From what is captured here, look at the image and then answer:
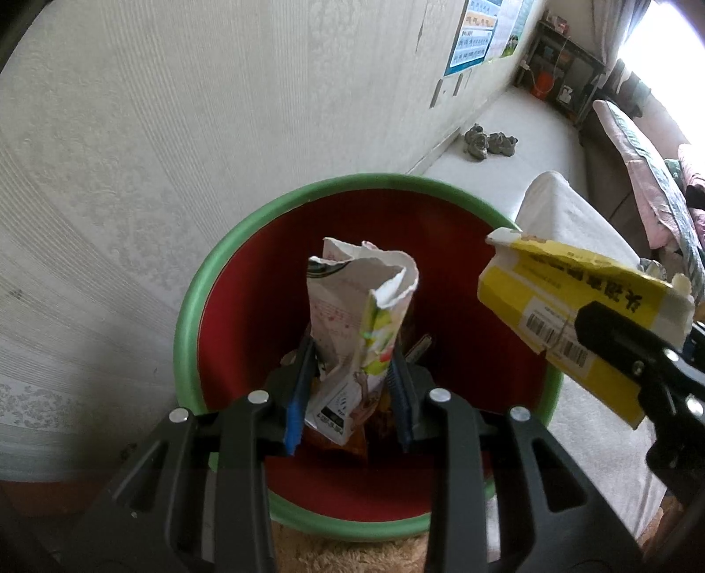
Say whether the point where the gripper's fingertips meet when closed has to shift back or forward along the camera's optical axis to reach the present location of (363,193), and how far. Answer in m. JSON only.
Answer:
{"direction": "forward", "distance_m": 0.070}

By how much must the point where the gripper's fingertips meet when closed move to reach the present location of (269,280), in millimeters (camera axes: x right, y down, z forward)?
(-67, -32, 84)

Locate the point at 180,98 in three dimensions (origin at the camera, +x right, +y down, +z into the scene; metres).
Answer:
(-0.127, -0.132, 0.138)

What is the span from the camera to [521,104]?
1.360 metres

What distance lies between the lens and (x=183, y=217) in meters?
0.219

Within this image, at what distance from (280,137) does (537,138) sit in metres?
1.614

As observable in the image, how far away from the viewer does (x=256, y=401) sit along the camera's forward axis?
75 millimetres

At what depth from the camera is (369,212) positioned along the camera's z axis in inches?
8.52

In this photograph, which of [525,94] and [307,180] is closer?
[307,180]

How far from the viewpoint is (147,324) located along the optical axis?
246 millimetres

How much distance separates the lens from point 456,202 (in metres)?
0.185

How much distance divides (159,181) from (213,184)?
0.061 meters

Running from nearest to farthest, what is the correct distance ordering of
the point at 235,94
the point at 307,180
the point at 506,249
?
the point at 506,249 < the point at 235,94 < the point at 307,180

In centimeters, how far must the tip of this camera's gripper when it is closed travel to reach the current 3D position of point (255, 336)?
12.2

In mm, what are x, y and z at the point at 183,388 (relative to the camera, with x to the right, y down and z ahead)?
(-85, 56, 109)

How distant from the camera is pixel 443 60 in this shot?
1.406 feet

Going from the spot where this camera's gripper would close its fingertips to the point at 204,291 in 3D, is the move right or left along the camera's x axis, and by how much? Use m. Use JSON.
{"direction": "left", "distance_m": 0.087}

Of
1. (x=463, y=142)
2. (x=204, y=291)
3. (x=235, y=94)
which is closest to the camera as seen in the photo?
(x=204, y=291)

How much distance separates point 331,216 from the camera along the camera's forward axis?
0.213 metres

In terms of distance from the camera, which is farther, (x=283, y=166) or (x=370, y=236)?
(x=283, y=166)

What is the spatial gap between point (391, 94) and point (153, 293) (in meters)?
0.454

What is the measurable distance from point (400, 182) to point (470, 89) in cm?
87.8

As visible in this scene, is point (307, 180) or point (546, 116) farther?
point (546, 116)

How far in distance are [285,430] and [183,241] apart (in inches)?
9.51

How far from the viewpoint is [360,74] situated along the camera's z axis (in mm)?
284

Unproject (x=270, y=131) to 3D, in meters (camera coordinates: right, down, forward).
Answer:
(-0.084, -0.151, 0.243)

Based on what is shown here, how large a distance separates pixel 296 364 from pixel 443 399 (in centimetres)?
5.3
